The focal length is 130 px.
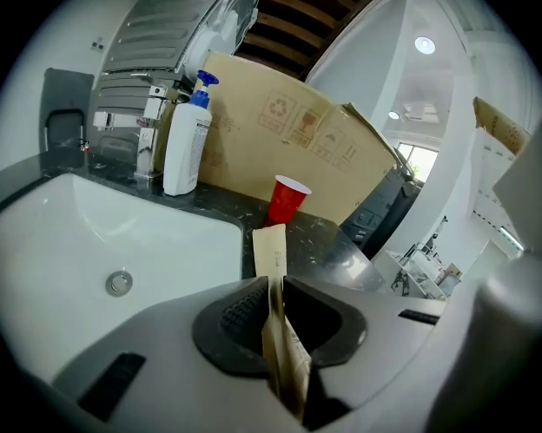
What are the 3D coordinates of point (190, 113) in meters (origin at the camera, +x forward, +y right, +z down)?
(0.143, -0.117, -0.149)

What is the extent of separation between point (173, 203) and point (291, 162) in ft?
0.779

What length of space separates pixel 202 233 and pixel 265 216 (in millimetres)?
124

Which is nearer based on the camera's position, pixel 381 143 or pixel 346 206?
pixel 381 143

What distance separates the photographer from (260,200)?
0.307 meters

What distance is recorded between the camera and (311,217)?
1.142 feet

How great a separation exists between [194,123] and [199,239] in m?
0.169

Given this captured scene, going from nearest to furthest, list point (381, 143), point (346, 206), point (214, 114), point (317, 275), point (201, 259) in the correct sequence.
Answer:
point (201, 259) < point (317, 275) < point (214, 114) < point (381, 143) < point (346, 206)

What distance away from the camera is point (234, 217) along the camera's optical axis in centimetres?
21.8

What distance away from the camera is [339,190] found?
317 mm

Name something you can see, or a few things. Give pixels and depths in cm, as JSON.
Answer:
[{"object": "red cup", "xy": [286, 200], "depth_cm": 22.3}, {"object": "white pump bottle", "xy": [186, 141], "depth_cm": 16.3}]

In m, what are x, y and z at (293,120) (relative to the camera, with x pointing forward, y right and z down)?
(0.212, 0.041, -0.182)

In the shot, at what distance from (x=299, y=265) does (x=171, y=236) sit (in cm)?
17.6

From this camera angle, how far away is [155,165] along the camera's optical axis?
0.720ft

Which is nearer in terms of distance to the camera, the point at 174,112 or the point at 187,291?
the point at 187,291

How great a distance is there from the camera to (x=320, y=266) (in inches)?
7.63

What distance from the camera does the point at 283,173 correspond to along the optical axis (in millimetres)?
282

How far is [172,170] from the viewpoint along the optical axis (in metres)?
0.174
